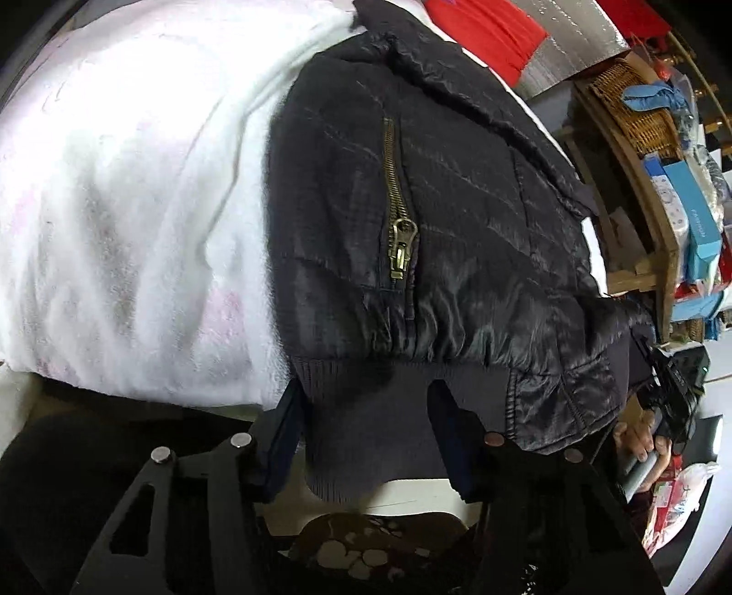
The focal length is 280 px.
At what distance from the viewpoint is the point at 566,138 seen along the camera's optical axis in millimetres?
829

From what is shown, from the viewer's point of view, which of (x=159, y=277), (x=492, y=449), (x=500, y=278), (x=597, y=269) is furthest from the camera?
(x=597, y=269)

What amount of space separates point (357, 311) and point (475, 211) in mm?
120

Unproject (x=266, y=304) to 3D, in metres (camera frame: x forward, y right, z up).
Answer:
(0.107, -0.039, 0.004)

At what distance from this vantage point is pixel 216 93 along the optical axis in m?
0.11

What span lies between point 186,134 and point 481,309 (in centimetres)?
18.9

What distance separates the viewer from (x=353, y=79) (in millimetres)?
142

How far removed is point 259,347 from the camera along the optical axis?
4.24 inches

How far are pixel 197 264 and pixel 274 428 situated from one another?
3.00 inches

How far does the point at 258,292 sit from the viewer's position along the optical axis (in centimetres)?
10.8

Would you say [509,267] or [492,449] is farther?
[509,267]

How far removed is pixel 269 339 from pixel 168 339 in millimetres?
45

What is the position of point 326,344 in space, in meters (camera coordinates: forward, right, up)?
(0.109, -0.015, -0.012)

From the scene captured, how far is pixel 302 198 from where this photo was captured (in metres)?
0.11

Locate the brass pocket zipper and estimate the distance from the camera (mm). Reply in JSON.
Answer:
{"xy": [400, 247], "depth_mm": 128}

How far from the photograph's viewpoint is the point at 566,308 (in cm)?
21.8

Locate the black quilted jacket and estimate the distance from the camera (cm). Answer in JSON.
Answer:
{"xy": [458, 220], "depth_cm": 15.8}

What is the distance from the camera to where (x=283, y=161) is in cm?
11.2

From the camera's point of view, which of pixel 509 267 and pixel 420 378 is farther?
pixel 509 267
